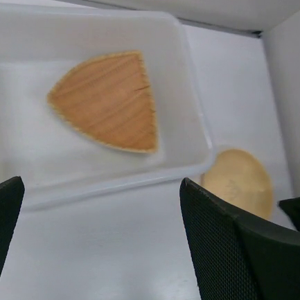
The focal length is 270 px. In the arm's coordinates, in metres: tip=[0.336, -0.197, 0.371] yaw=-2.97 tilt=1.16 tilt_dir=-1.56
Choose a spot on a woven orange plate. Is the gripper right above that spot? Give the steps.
Woven orange plate: at (107, 100)
Going straight down, the gripper lands at: (46, 204)
Offset right in the image ≈ 0.115 m
Offset up in the image ≈ 0.206 m
Image right, in the arm's axes = (cos(yaw), sin(yaw)) = (cos(-2.97), sin(-2.97)) = (-0.985, -0.171)
Image up, in the arm's axes = (-sin(yaw), cos(yaw)) = (0.171, -0.985)
Move = offset right · image right + offset up · image up = 0.115 · (-0.985, -0.171) + 0.206 · (0.171, -0.985) = (-0.078, -0.223) m
New position = tip + move = (0.336, -0.197) + (-0.078, -0.223) = (0.258, -0.420) m
Distance to move = √((-0.078)² + (-0.223)²) = 0.236 m
Lined up (within 0.02 m)? 0.236 ≥ 0.02, so no
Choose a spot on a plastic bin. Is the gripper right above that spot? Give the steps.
Plastic bin: at (77, 14)
Going straight down, the gripper lands at: (46, 204)
Offset right in the image ≈ 0.029 m
Offset up in the image ≈ 0.311 m
Image right, in the arm's axes = (cos(yaw), sin(yaw)) = (cos(-2.97), sin(-2.97)) = (-0.985, -0.171)
Image up, in the arm's axes = (-sin(yaw), cos(yaw)) = (0.171, -0.985)
Move = offset right · image right + offset up · image up = 0.029 · (-0.985, -0.171) + 0.311 · (0.171, -0.985) = (0.025, -0.311) m
New position = tip + move = (0.336, -0.197) + (0.025, -0.311) = (0.361, -0.508) m
Distance to move = √(0.025² + (-0.311)²) = 0.312 m
Lined up (within 0.02 m)? 0.312 ≥ 0.02, so no
